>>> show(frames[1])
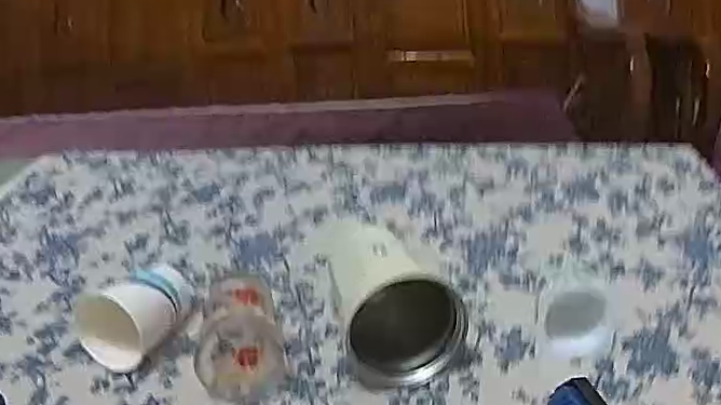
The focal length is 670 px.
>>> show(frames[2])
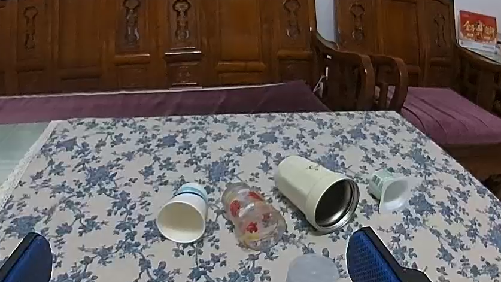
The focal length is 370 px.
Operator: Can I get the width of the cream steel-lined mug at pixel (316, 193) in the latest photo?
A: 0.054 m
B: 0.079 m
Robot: B
